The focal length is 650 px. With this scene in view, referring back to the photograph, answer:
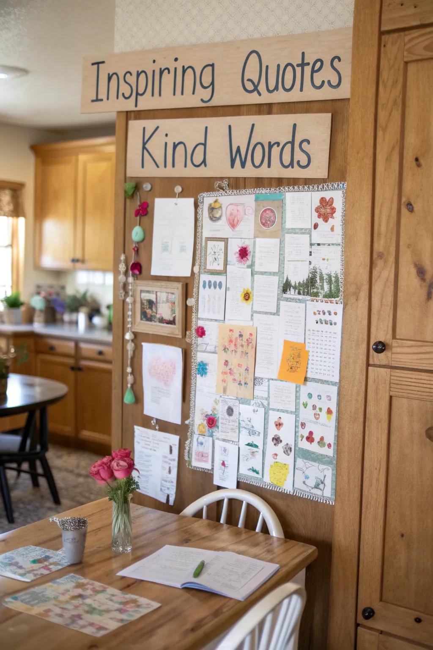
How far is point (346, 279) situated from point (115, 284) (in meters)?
1.03

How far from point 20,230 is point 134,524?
4.52 metres

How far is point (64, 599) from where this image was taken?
4.81 feet

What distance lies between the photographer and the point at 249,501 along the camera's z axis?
6.45 ft

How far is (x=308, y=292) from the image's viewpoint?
1894 millimetres

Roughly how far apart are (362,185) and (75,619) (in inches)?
47.3

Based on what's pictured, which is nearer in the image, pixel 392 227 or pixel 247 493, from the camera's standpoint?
pixel 392 227

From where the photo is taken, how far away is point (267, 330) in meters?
1.98

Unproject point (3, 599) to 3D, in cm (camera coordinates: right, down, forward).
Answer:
(-48, 61, 145)

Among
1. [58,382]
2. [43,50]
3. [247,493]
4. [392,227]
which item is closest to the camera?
[392,227]

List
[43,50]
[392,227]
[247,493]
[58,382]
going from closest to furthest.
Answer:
[392,227], [247,493], [43,50], [58,382]

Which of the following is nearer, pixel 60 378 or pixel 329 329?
pixel 329 329

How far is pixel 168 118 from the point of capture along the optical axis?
2.16 meters

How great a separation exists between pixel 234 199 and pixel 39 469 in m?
3.54

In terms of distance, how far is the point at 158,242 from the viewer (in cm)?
223

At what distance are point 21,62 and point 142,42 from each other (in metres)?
1.96

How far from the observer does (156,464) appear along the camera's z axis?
229 cm

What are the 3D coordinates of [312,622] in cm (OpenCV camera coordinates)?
(29, 89, 194)

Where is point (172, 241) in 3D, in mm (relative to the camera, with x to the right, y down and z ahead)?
(-148, -282, 2191)

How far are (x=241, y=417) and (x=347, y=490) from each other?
0.47 metres

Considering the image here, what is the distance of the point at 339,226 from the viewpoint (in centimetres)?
183

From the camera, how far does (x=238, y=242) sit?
6.68ft

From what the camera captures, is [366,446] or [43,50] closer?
[366,446]
